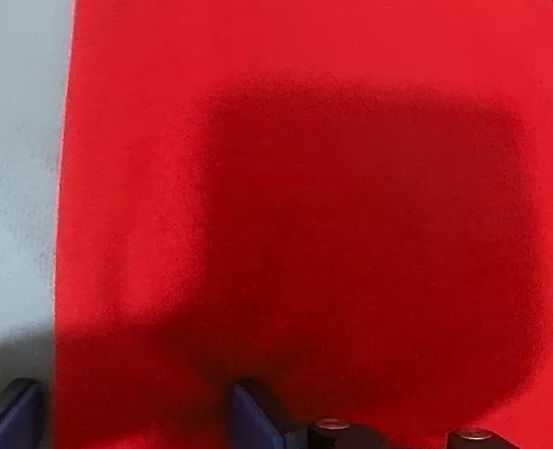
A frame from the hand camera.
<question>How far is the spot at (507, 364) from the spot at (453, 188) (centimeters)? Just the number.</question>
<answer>5.2</answer>
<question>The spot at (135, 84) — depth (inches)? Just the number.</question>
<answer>6.6</answer>
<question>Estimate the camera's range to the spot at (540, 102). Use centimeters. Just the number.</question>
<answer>21.9</answer>
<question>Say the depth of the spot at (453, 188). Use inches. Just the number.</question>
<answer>7.2</answer>
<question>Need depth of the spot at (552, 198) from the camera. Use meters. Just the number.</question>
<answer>0.197</answer>
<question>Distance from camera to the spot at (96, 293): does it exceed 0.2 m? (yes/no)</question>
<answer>no</answer>
